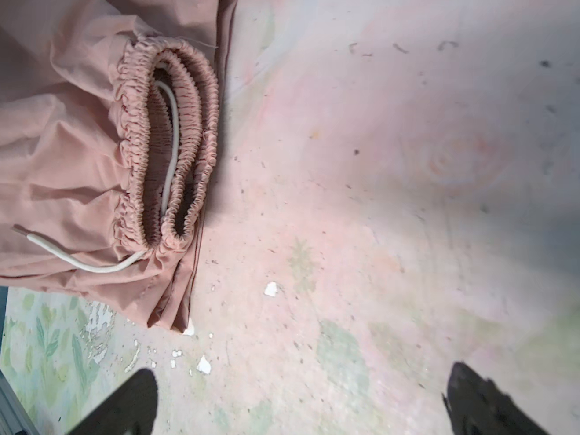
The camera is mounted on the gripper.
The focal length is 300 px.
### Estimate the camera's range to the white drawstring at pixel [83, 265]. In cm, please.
The camera is 22.3cm from the white drawstring at pixel [83, 265].

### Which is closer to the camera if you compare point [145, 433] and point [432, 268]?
Point [145, 433] is nearer.

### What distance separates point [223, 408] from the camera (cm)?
Estimated at 23.6cm.

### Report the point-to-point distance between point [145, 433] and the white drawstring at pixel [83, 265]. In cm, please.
Around 17.5cm.

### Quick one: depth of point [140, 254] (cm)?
It's 23.1cm away.

